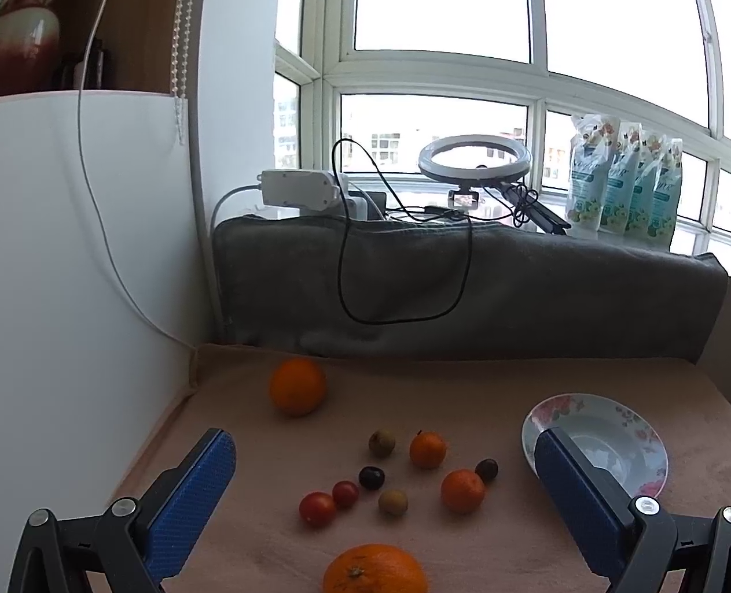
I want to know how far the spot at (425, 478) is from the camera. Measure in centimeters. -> Around 31.0 centimeters.
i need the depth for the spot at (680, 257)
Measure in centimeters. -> Around 39.4 centimeters.
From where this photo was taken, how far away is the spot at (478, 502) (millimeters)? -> Around 262 millimeters.
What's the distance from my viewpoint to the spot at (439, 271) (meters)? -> Around 0.426 meters.
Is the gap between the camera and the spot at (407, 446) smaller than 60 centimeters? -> Yes.
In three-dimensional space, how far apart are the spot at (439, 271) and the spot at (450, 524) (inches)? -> Around 11.2 inches.
